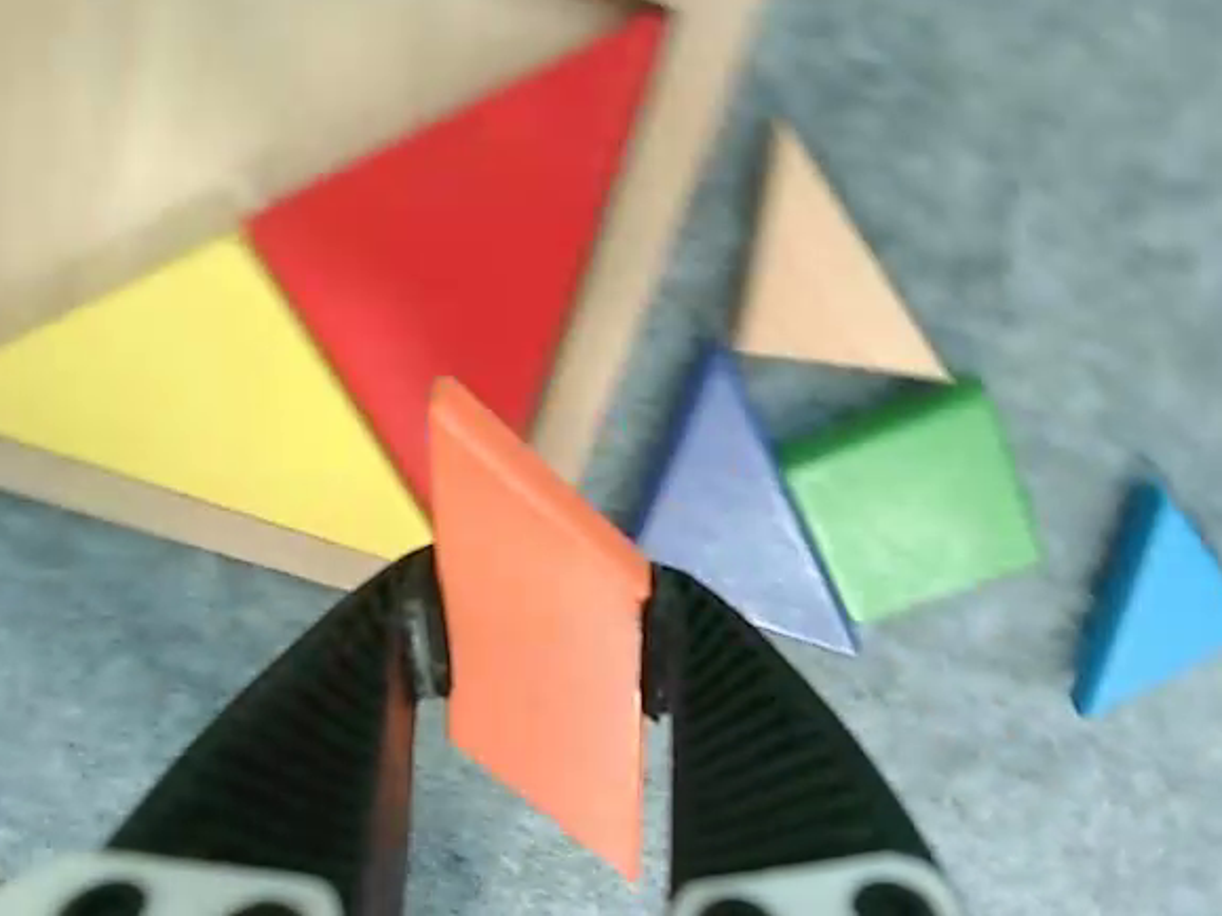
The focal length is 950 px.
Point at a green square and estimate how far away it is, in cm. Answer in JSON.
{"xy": [908, 494], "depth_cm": 15.8}
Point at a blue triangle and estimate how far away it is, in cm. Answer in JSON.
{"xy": [720, 520], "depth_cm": 16.2}
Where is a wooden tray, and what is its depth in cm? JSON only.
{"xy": [117, 72], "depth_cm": 14.1}
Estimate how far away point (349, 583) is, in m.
0.172
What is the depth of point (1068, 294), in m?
0.152
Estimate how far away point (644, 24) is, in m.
0.128
